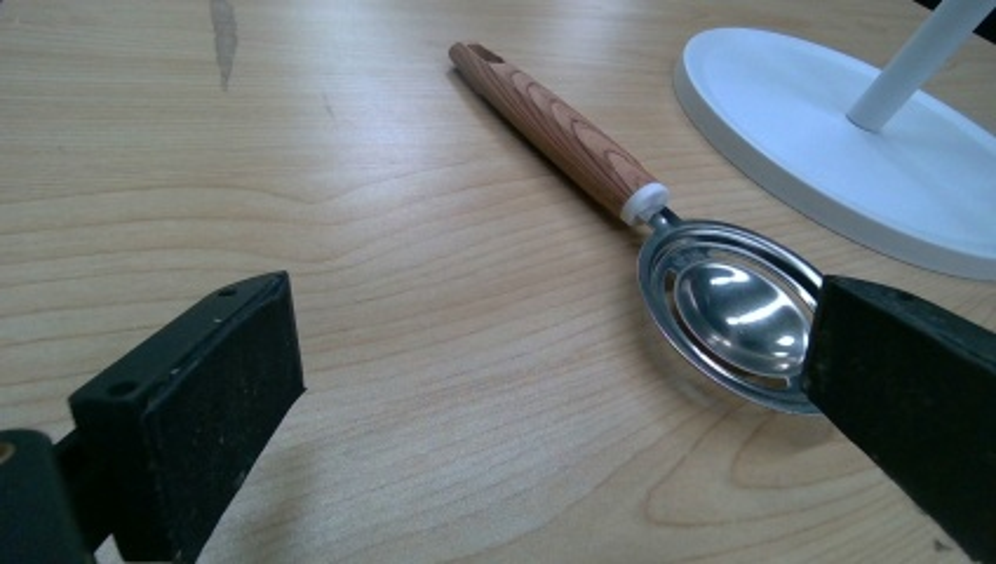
[request] To pick up the wooden handle at (564, 135), how wide is it across? Tell me briefly.
[reply] Maybe 0.7 inches.
[request] the depth at the wooden handle at (564, 135)? Tell me briefly.
[reply] 7.4 inches, roughly.
